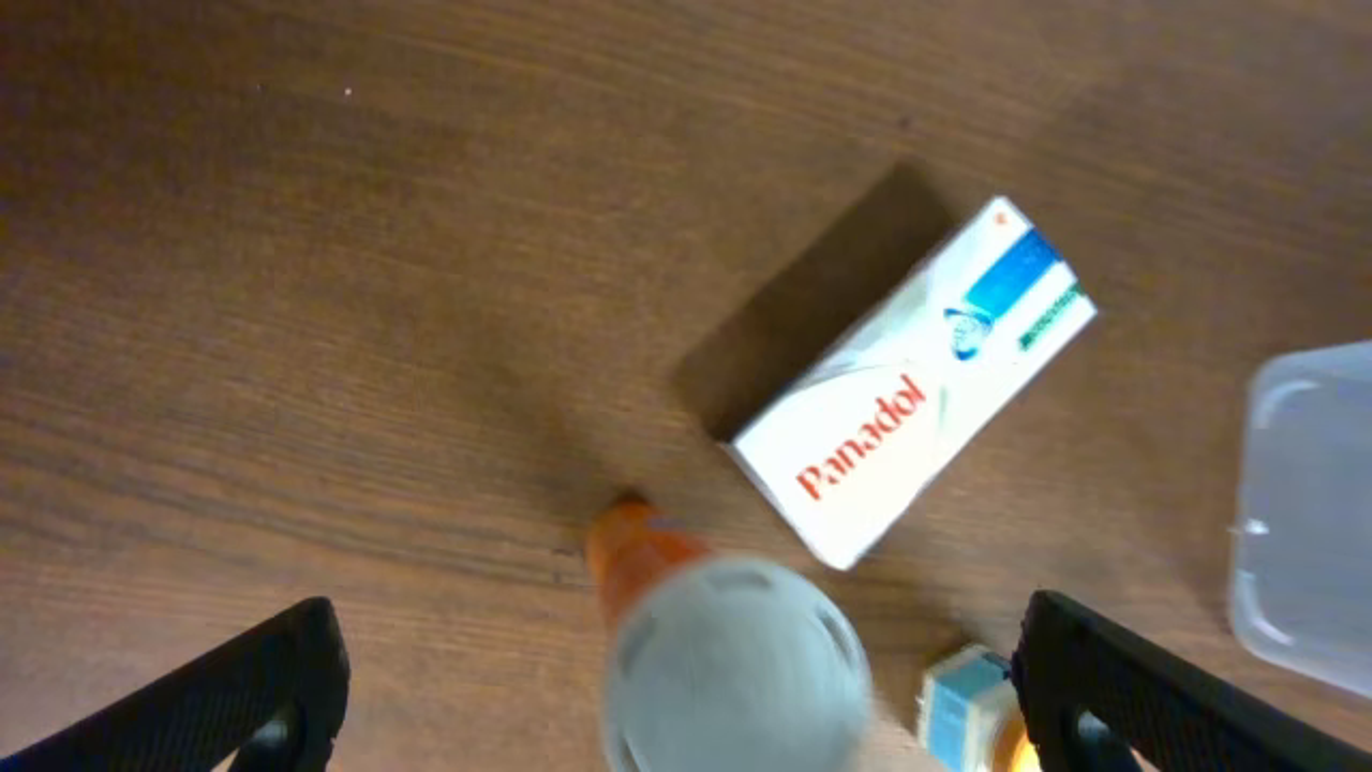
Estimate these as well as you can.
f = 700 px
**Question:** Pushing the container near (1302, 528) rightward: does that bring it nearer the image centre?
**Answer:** no

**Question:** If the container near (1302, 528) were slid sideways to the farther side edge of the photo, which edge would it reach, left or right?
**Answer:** left

